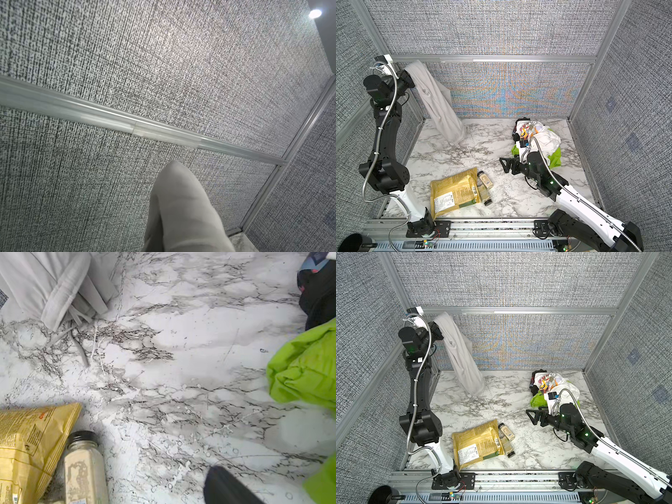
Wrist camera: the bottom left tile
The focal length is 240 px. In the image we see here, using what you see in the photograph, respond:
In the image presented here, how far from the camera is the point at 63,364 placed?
1.415 feet

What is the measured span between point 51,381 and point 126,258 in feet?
1.024

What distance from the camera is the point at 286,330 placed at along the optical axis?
1.202 feet

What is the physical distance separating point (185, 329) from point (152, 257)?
0.201 metres

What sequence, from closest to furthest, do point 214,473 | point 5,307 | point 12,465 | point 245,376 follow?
1. point 214,473
2. point 12,465
3. point 245,376
4. point 5,307

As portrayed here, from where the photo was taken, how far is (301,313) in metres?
0.372

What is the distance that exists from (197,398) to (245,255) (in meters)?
0.251

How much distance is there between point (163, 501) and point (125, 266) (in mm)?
427

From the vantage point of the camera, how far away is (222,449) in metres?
0.319

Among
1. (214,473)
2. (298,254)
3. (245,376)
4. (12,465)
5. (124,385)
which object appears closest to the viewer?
(214,473)

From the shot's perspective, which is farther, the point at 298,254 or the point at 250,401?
the point at 298,254

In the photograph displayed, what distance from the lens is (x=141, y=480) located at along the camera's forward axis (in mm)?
319

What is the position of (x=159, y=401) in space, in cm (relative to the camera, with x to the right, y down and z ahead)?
(-1.5, 3.0, 35.9)

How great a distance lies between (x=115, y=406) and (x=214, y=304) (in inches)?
8.51

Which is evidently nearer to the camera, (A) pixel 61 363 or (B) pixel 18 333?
(A) pixel 61 363

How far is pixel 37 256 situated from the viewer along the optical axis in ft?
0.962

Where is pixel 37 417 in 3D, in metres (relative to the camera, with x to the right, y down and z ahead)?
(-0.180, 0.054, 0.312)

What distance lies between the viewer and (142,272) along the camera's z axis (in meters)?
0.490

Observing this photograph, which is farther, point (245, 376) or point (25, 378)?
point (25, 378)

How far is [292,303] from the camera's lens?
0.381 m

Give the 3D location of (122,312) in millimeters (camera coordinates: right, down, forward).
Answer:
(-87, -119, 454)

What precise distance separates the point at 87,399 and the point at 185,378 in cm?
15.6

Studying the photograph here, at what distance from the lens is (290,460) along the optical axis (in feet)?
0.998
